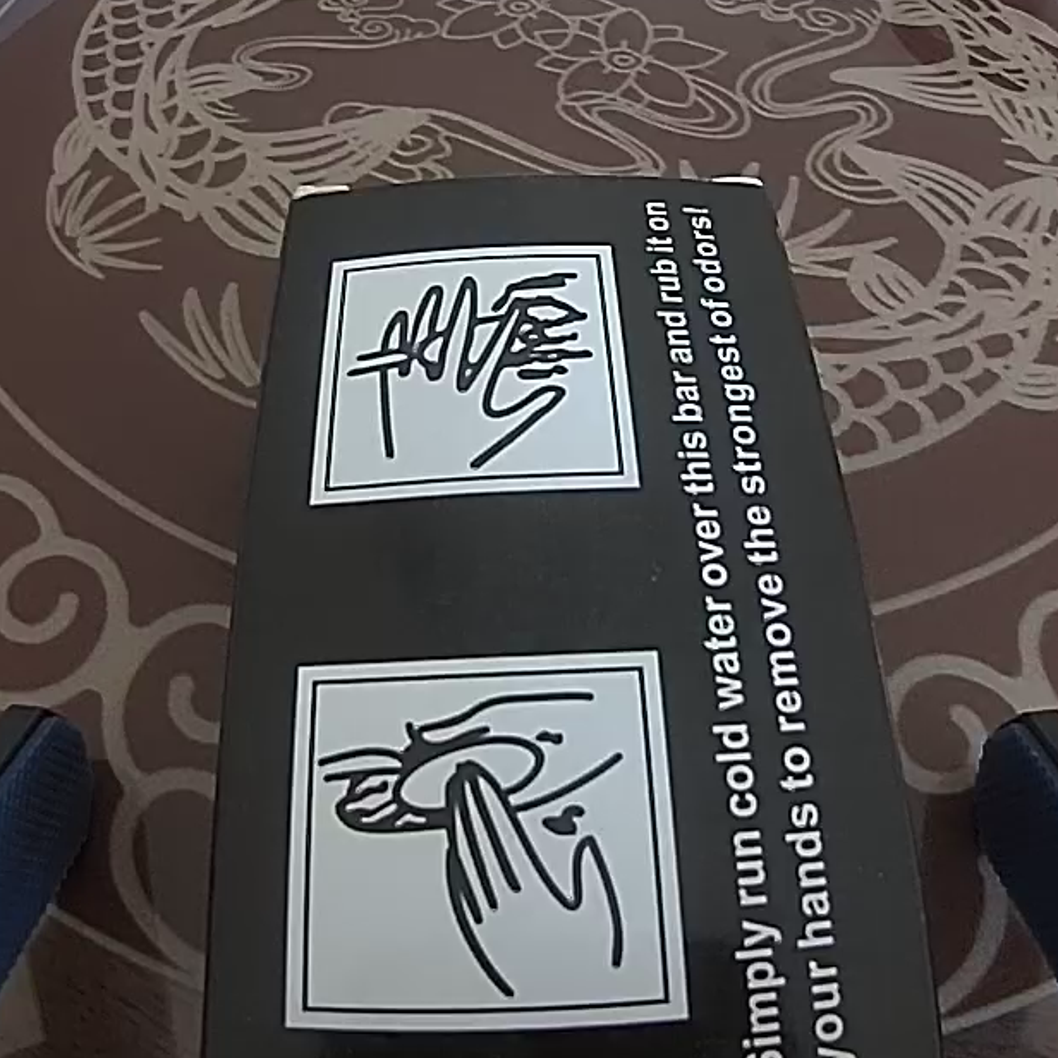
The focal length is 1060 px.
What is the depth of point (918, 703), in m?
0.119
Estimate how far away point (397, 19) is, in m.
0.203
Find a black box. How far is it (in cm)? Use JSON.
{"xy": [569, 857], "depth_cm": 8.0}
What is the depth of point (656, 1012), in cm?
7.2
